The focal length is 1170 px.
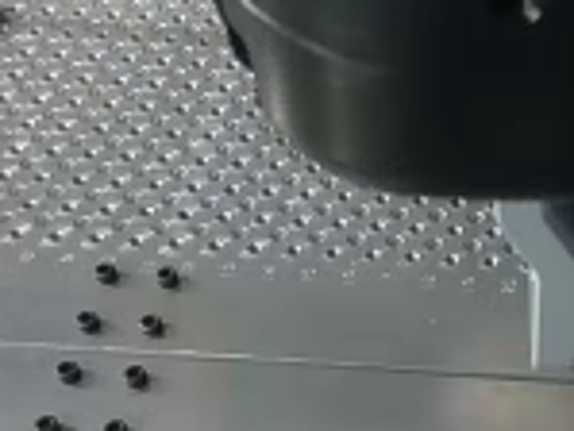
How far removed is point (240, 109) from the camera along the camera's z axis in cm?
67.7

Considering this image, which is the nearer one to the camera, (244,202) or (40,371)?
(40,371)

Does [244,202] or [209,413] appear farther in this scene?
[244,202]

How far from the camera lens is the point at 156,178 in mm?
645

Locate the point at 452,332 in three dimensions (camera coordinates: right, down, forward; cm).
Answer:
(7.8, 5.6, 55.1)

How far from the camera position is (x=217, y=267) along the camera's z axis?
0.597 meters

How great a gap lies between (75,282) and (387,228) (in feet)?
0.508

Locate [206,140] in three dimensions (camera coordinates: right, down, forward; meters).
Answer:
(-0.043, -0.041, 0.662)

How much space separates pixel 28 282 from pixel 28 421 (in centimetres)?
8.3

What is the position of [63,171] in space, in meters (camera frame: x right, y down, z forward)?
(-0.116, -0.023, 0.657)

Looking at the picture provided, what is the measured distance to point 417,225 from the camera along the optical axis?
602 millimetres

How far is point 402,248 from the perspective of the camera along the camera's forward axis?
23.32 inches

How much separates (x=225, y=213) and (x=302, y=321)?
0.085m

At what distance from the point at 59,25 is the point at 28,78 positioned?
1.97 inches

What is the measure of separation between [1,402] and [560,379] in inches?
9.92

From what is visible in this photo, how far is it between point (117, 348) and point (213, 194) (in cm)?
10.6

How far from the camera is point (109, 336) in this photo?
0.574 m

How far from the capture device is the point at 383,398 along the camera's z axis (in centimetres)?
53.0

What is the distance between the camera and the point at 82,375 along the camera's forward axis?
0.559 meters

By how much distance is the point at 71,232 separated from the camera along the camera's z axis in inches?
24.57
